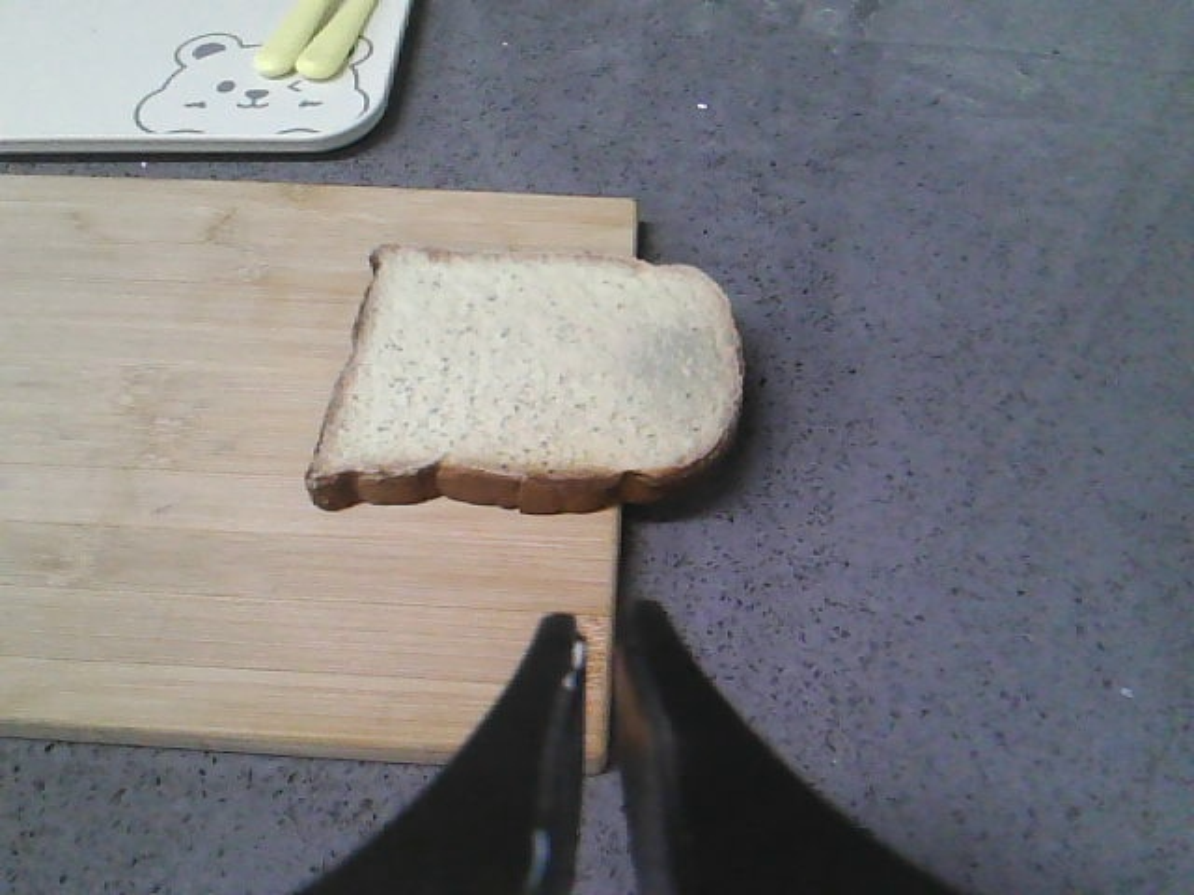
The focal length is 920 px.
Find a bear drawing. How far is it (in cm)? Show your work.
Position in the image: (213, 94)
Opposite edges: (165, 83), (359, 87)
Apparent span = sqrt((359 - 165)^2 + (87 - 83)^2) = 194 px
True span: about 10.0 cm
Depth = focal length * true span / apparent span = 920 * 10.0 / 194 = 47.4 cm
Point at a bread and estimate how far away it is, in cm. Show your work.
Position in the image: (536, 383)
Opposite edges: (340, 377), (741, 384)
Apparent span = sqrt((741 - 340)^2 + (384 - 377)^2) = 401 px
True span: about 13.6 cm
Depth = focal length * true span / apparent span = 920 * 13.6 / 401 = 31.2 cm
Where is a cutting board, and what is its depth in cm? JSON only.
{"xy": [189, 606], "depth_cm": 28.1}
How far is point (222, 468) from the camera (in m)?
0.312
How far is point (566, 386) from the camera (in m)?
0.311
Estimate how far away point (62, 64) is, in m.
0.485
